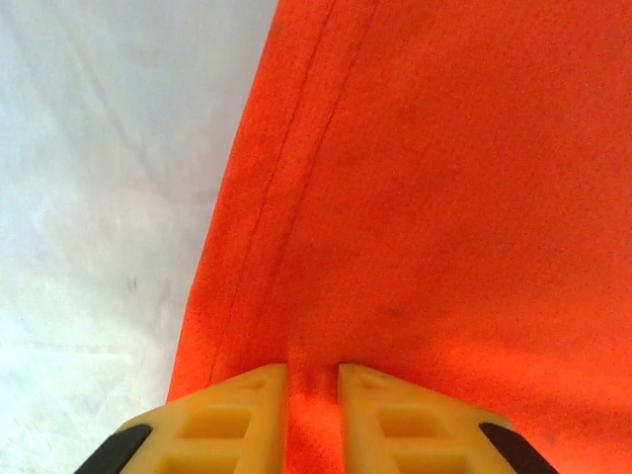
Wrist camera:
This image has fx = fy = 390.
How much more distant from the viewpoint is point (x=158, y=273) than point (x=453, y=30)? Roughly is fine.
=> 30 millimetres
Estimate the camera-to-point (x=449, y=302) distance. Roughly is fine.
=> 82 millimetres
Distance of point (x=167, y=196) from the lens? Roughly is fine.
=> 83 millimetres
